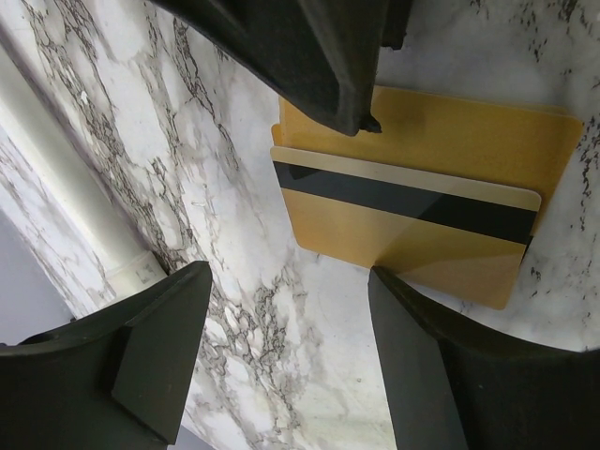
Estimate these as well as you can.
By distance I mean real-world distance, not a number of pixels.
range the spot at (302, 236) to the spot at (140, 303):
78 mm
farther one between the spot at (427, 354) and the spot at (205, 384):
the spot at (205, 384)
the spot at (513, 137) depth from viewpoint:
94 mm
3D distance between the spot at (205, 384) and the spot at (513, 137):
354 mm
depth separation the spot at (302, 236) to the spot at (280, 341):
66 mm
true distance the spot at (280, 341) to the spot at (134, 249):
115 mm
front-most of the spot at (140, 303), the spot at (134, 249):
the spot at (140, 303)
